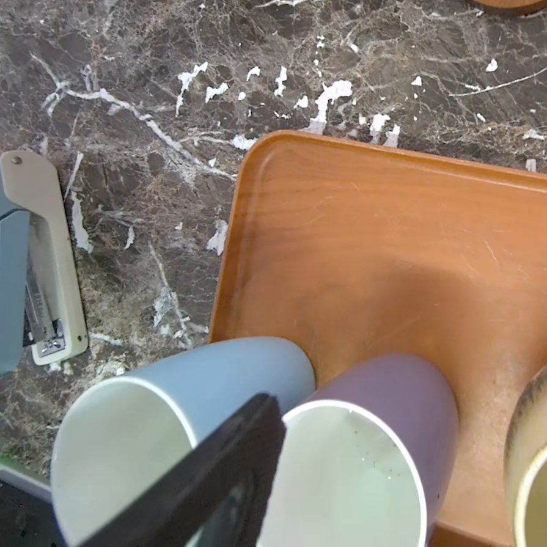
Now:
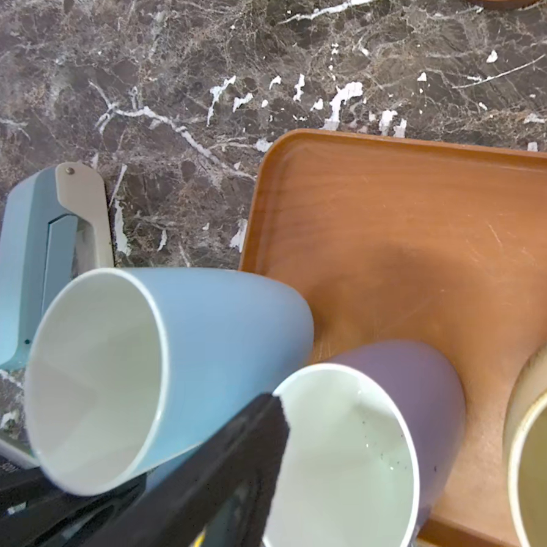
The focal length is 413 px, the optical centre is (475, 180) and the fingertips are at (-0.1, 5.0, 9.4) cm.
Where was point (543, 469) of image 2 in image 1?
[539, 486]
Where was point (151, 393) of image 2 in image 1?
[150, 424]
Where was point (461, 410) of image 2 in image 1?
[455, 423]
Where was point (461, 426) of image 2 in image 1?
[455, 439]
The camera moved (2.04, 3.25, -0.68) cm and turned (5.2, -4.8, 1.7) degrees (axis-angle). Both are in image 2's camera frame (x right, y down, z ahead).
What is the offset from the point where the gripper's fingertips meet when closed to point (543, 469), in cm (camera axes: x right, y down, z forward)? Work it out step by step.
Same point in image 1: (539, 486)
Lens distortion: small
Corrected for the turn = (539, 486) rotated by (-5.2, 4.8, -1.7) degrees = (592, 552)
Parallax in y = 552 - 469 = 83 px
Pixels from centre = 552 - 180 = 372 px
Depth = (focal length · move down - pixels from centre · move ahead) / parallax = (413 · 3.25 - 372 · (-0.68)) / 83 = (1342.25 - (-252.96)) / 83 = 1595.21 / 83 = 19.2 cm
Right of the camera ≈ 3.1 cm
Down from the camera ≈ 12.6 cm
Offset = (right, down, depth) - fingertips = (3.1, 12.6, 19.2) - (-0.1, 5.0, 9.4) = (3.2, 7.6, 9.8) cm
Would closing now pinch that exact spot? no
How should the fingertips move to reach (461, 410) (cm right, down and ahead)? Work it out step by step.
Same point in image 1: (455, 423)
Lens distortion: small
Corrected for the turn = (455, 423) rotated by (-5.2, 4.8, -1.7) degrees = (498, 477)
Parallax in y = 477 - 410 = 67 px
Pixels from centre = 477 - 180 = 297 px
Depth = (focal length · move down - pixels from centre · move ahead) / parallax = (413 · 3.25 - 297 · (-0.68)) / 67 = (1342.25 - (-201.96)) / 67 = 1544.21 / 67 = 23.0 cm
Right of the camera ≈ -0.8 cm
Down from the camera ≈ 12.0 cm
Offset = (right, down, depth) - fingertips = (-0.8, 12.0, 23.0) - (-0.1, 5.0, 9.4) = (-0.7, 7.0, 13.6) cm
Would closing now pinch that exact spot? no
